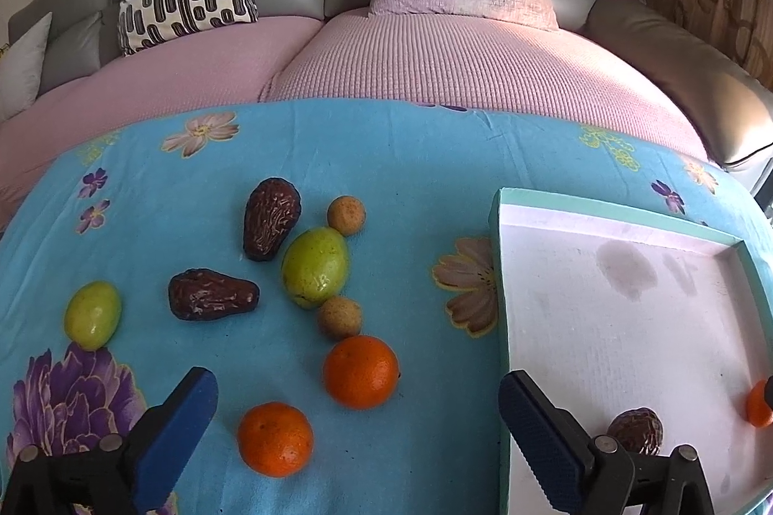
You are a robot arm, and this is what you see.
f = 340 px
The real width of the big green fruit at pixel (317,258) is roughly 0.04 m.
In camera coordinates, the yellow-green fruit at pixel (92,316) has a depth of 0.17 m.
The real-world distance between the yellow-green fruit at pixel (92,316) and the blue flowered cloth at pixel (391,511) is approximately 0.21 m.
Of the small brown fruit at pixel (348,211) and the blue flowered cloth at pixel (391,511), the more remote from the camera is the small brown fruit.
